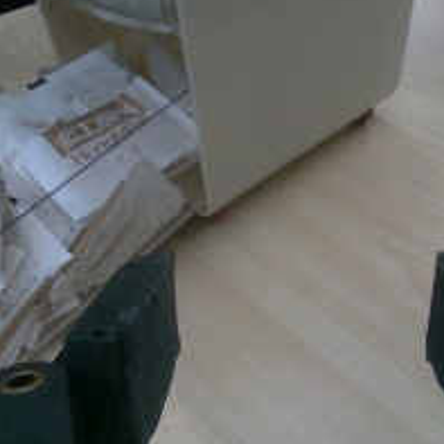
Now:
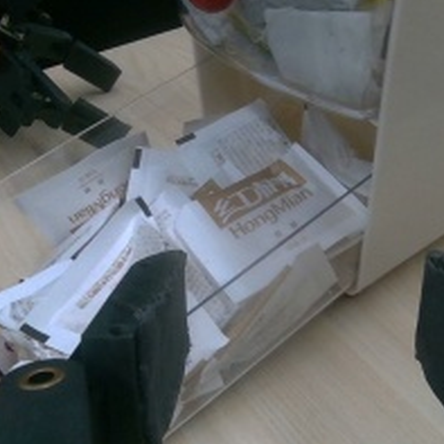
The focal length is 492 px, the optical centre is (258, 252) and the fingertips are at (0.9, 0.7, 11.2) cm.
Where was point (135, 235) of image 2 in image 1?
out of view
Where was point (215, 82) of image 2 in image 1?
[65, 28]
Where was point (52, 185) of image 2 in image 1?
out of view
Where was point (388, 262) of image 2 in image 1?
[239, 184]
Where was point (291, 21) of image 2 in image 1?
out of view
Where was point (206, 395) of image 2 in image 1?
[63, 315]
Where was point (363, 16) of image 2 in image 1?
out of view
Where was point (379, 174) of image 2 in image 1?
[196, 88]
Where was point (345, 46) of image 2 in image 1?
out of view
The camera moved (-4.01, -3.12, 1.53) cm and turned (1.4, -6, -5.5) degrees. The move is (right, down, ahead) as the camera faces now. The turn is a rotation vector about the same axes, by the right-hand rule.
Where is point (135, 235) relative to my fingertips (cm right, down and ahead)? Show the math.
Same point in image 1: out of view, so can't triangulate
Depth ~ 19.2 cm
Right of the camera = (x - centre x) * depth / focal length = (135 - 258) * 19.2 / 492 = -4.8 cm
Down from the camera = (y - centre y) * depth / focal length = (235 - 252) * 19.2 / 492 = -0.7 cm
From the fingertips = (right, down, depth) - fingertips = (-4.8, -0.7, 19.2) - (0.9, 0.7, 11.2) = (-5.7, -1.4, 8.0) cm
Between the fingers? no
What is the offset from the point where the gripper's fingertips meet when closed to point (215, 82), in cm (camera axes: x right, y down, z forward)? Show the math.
Same point in image 1: (65, 28)
Lens distortion: small
Corrected for the turn = (65, 28) rotated by (-1.4, 6, 5.5) degrees = (144, 35)
Disparity in x = 144 - 215 = -71 px
Pixels from centre = 144 - 258 = -114 px
Depth = (focal length * move right - pixels from centre * move ahead) / disparity = (492 * (-4.01) - (-114) * 1.53) / (-71) = (-1972.92 - (-174.42)) / (-71) = -1798.5 / (-71) = 25.3 cm
Right of the camera = (x - centre x) * depth / focal length = (215 - 258) * 25.3 / 492 = -2.2 cm
Down from the camera = (y - centre y) * depth / focal length = (82 - 252) * 25.3 / 492 = -8.7 cm
From the fingertips = (right, down, depth) - fingertips = (-2.2, -8.7, 25.3) - (0.9, 0.7, 11.2) = (-3.1, -9.4, 14.1) cm
Between the fingers? no
